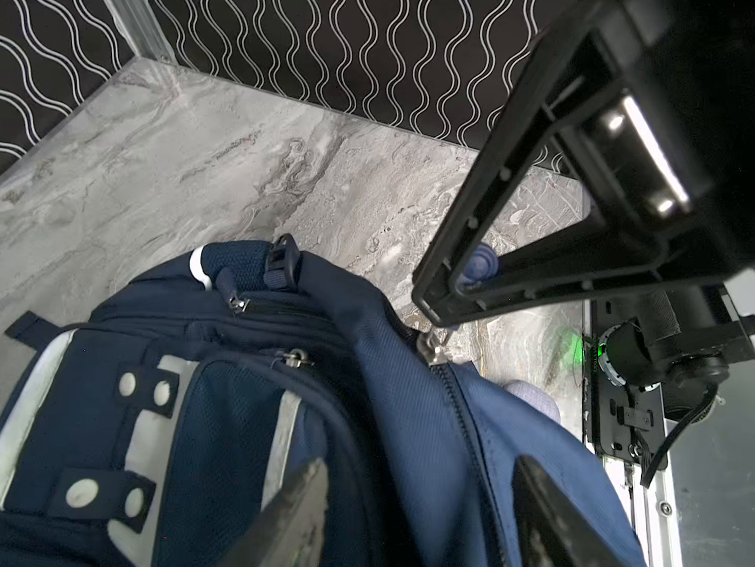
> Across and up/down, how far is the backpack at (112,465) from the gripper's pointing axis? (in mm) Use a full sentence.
The in-plane displacement from the gripper axis to the backpack at (112,465) amounts to 209 mm left and 116 mm down.
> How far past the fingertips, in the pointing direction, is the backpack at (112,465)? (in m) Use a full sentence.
Moving straight along its axis, the tool tip reaches the level of the backpack at (112,465) after 0.092 m.
